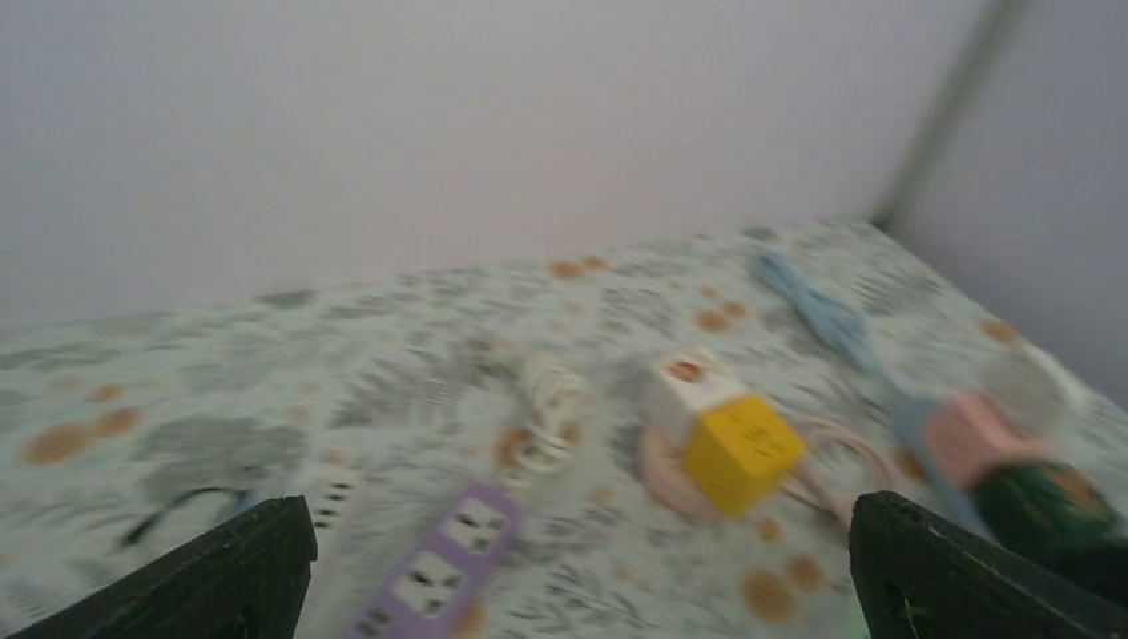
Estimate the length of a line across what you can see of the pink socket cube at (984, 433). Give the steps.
True size ~ 6.0 cm
Edge pixels: (968, 393), (997, 466)
Size in the image = sqrt((997 - 968)**2 + (466 - 393)**2) = 79 px
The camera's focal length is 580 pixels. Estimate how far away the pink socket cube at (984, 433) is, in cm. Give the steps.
Depth = focal length * true size / size in the image = 580 * 6.0 / 79 = 44.1 cm
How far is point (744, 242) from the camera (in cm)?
78.4
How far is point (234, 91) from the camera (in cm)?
46.5
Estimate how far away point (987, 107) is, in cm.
74.1
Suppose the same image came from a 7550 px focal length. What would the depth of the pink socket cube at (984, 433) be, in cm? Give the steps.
Depth = focal length * true size / size in the image = 7550 * 6.0 / 79 = 573.4 cm
